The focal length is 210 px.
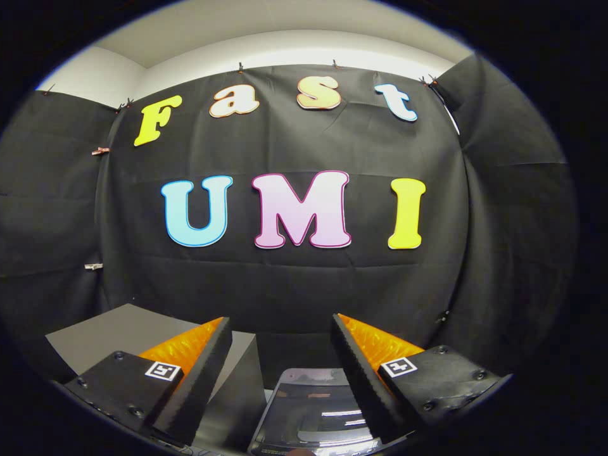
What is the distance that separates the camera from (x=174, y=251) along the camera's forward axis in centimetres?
78.3

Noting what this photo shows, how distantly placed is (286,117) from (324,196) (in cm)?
42.7

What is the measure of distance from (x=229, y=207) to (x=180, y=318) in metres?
0.68

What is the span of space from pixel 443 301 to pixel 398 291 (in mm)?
313

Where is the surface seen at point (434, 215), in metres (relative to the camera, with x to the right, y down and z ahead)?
(0.586, -0.069, 0.798)

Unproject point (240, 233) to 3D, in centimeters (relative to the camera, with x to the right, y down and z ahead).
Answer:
(-24.8, 2.3, 79.4)

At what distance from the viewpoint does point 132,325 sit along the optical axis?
29.8 centimetres

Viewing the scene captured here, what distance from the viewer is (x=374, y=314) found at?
814mm

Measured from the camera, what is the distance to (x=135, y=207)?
76.0 cm

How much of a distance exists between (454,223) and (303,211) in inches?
28.63

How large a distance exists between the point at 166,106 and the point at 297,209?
967 millimetres

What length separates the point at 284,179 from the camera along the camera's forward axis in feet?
2.58

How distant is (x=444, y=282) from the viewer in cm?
81.1

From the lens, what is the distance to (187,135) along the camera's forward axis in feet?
2.48

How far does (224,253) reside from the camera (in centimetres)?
79.5

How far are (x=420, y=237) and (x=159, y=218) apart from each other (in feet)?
3.79

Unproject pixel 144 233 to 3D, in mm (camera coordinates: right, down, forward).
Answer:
(-751, 20, 771)

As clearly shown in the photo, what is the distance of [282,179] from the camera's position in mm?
788
